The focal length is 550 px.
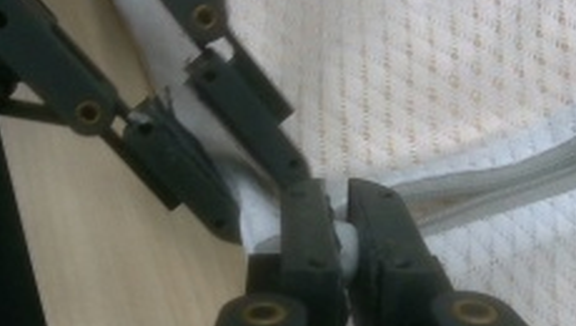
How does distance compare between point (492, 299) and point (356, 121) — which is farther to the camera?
point (356, 121)

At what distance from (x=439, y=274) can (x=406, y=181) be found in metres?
0.076

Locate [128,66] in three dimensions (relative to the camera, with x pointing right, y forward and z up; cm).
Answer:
(-5.0, 17.3, 3.0)

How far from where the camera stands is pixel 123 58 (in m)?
0.174

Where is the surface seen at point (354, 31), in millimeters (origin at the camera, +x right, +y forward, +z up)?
(19, 162, 38)

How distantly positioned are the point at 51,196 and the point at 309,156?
0.266ft

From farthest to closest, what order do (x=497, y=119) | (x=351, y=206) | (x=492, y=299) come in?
(x=497, y=119)
(x=351, y=206)
(x=492, y=299)

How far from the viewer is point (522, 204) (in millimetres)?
141

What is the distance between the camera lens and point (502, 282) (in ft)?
0.450

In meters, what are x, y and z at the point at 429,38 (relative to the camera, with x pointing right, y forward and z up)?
(0.040, 0.157, 0.035)

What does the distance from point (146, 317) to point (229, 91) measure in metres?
0.071

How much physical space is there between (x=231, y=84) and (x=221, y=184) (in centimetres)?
2.5

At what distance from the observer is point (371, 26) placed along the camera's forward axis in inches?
6.35

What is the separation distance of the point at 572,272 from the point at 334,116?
0.074 metres

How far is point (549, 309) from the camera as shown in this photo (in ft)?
0.437

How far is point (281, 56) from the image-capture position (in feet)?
0.541

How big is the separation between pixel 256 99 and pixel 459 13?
0.069 m

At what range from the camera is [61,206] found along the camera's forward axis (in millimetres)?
165

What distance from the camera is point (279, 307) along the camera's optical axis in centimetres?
7.0

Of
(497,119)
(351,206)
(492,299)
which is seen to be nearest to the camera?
(492,299)

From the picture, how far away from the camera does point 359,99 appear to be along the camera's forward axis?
6.15 inches

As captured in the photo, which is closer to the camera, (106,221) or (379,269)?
(379,269)
